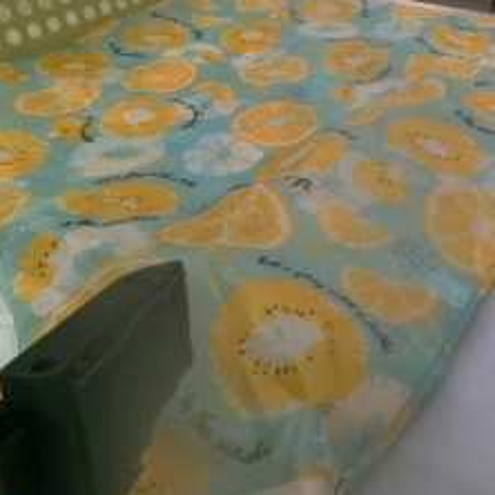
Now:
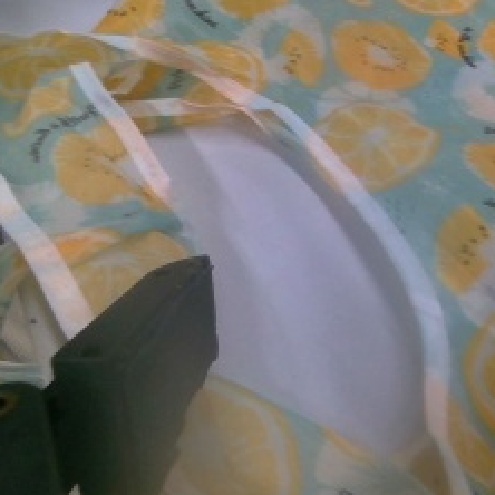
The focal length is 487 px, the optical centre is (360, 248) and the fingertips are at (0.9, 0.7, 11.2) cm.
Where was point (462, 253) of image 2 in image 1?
[39, 268]
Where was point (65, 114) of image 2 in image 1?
out of view
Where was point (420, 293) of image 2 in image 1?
out of view
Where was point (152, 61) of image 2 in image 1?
out of view
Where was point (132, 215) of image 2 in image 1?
out of view
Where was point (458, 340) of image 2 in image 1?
[25, 334]
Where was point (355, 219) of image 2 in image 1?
out of view
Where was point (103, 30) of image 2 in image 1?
out of view
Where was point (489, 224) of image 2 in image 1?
[59, 237]
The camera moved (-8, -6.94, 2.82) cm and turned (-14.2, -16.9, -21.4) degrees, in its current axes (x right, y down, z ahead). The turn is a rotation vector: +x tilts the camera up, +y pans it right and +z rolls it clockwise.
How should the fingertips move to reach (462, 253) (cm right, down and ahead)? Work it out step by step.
Match in image 1: (39, 268)
Lens distortion: small
Without the rotation = (39, 268) rotated by (14.2, 16.9, 21.4) degrees = (238, 69)
Disparity in x = 238 - 462 = -224 px
Pixels from centre = 238 - 360 = -122 px
Depth = (focal length * move right - pixels from centre * move ahead) / disparity = (487 * (-8) - (-122) * 2.82) / (-224) = (-3896 - (-344.04)) / (-224) = -3551.96 / (-224) = 15.9 cm
Right of the camera = (x - centre x) * depth / focal length = (462 - 360) * 15.9 / 487 = 3.3 cm
Down from the camera = (y - centre y) * depth / focal length = (253 - 248) * 15.9 / 487 = 0.2 cm
From the fingertips = (right, down, depth) - fingertips = (3.3, 0.2, 15.9) - (0.9, 0.7, 11.2) = (2.4, -0.5, 4.7) cm
Would the fingertips close on that exact spot? no
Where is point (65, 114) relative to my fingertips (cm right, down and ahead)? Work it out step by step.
Match in image 1: out of view, so can't triangulate
Estimated depth: about 17.3 cm
Right of the camera = (x - centre x) * depth / focal length = (65 - 360) * 17.3 / 487 = -10.5 cm
Down from the camera = (y - centre y) * depth / focal length = (114 - 248) * 17.3 / 487 = -4.8 cm
From the fingertips = (right, down, depth) - fingertips = (-10.5, -4.8, 17.3) - (0.9, 0.7, 11.2) = (-11.4, -5.5, 6.1) cm
Would the fingertips close on that exact spot? no
